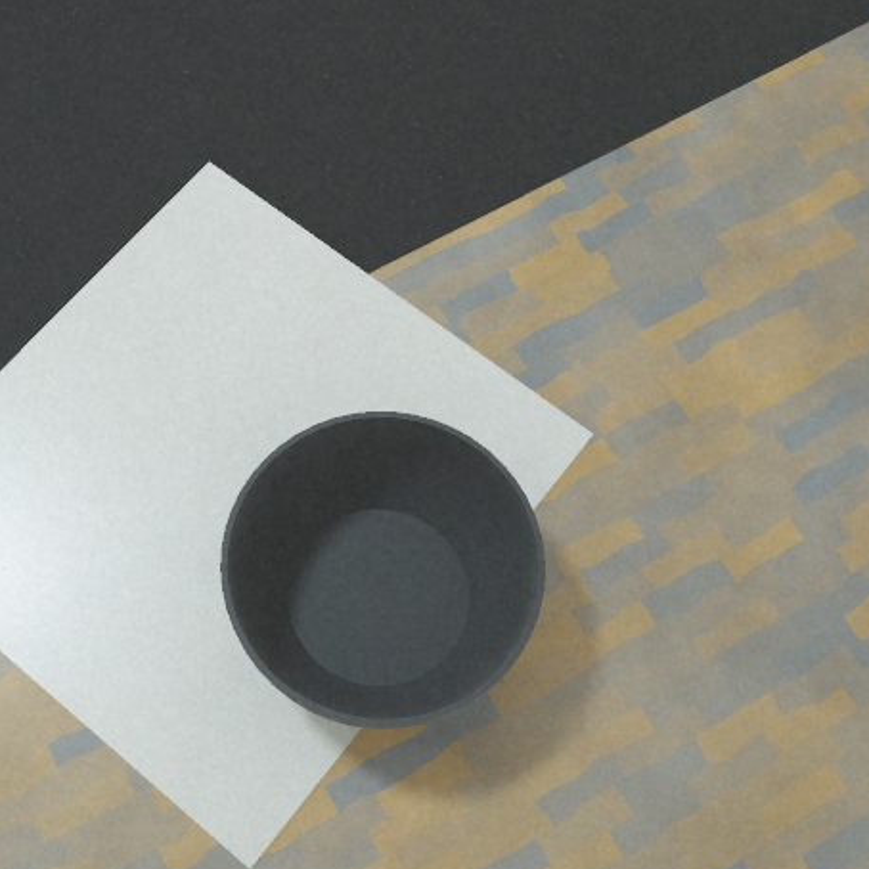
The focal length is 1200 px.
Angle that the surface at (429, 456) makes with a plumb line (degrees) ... 16
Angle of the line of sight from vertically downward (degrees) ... 22
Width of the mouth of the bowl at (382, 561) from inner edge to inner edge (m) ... 0.143
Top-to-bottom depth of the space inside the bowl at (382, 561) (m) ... 0.065
